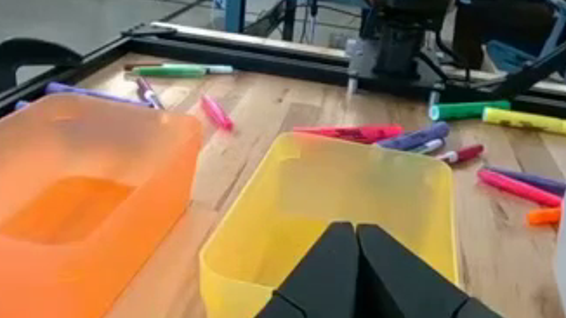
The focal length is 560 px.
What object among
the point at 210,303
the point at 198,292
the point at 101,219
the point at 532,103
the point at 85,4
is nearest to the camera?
the point at 210,303

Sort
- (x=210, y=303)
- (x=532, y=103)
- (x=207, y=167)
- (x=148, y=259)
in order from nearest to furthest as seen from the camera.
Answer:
(x=210, y=303) → (x=148, y=259) → (x=207, y=167) → (x=532, y=103)

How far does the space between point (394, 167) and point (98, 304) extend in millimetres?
221

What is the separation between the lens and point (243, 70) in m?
0.77

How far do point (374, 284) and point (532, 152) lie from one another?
1.911 feet

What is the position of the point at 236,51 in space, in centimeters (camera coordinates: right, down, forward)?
(-6.3, -14.9, 78.4)

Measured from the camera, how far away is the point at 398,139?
1.851 feet

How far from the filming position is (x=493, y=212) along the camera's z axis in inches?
18.67

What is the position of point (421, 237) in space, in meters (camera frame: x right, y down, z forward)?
(0.103, 0.058, 0.414)

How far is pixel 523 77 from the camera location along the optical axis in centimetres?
70.3

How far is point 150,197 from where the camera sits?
1.146 feet

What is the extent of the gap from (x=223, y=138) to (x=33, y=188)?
0.619ft

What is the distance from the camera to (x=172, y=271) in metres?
0.37

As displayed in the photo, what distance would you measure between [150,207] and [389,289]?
29.4cm

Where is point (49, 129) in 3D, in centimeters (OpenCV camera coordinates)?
(-17.7, -2.2, 43.6)

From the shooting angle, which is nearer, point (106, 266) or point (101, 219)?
point (106, 266)

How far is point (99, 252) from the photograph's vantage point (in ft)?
0.97

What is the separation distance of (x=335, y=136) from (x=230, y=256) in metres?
0.28

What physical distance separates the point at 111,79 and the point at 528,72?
0.52m

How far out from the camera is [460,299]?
2.86 inches

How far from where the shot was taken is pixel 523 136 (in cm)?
64.5

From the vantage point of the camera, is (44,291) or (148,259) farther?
(148,259)
